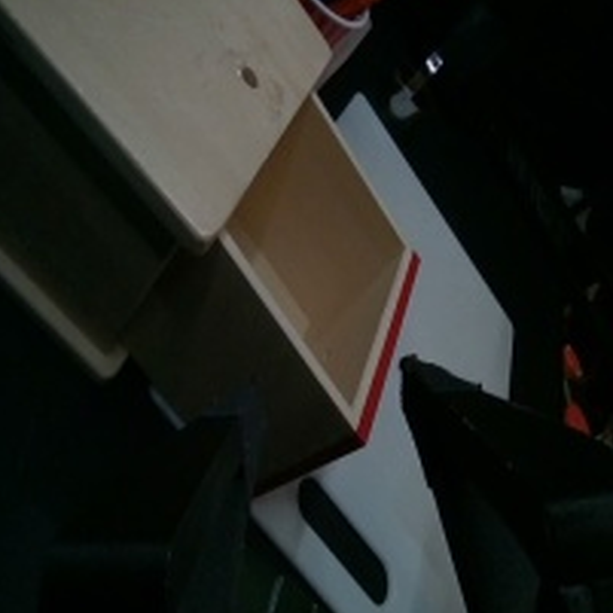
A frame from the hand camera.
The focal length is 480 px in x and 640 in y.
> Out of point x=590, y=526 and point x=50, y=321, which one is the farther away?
point x=50, y=321
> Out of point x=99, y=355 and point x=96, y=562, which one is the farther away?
point x=99, y=355
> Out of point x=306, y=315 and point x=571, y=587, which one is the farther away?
point x=306, y=315
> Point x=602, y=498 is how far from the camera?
7.1 cm
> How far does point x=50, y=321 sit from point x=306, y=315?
16.6 cm
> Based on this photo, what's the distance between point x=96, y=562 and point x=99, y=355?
17.1 cm
